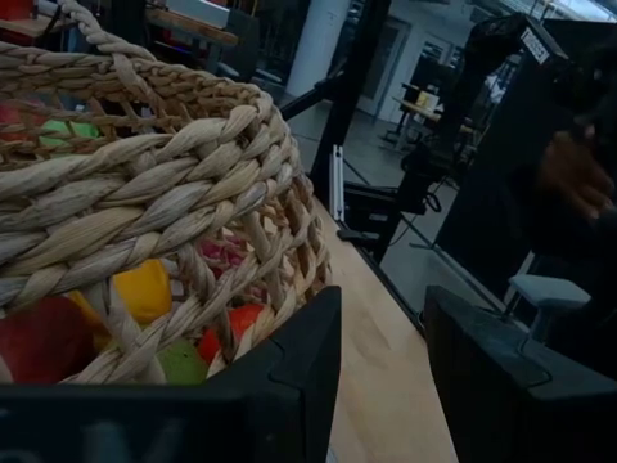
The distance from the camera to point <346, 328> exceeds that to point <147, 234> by 37 cm.
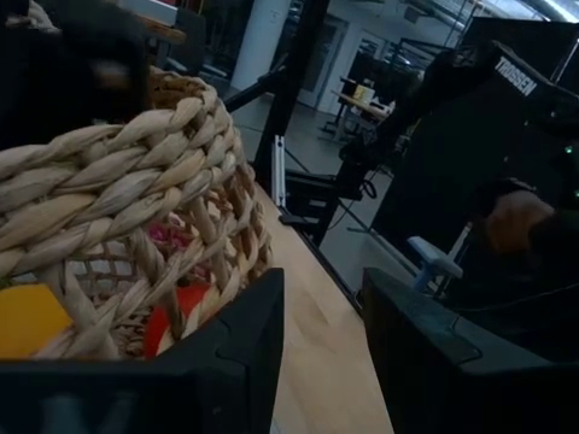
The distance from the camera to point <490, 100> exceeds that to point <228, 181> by 227 cm.
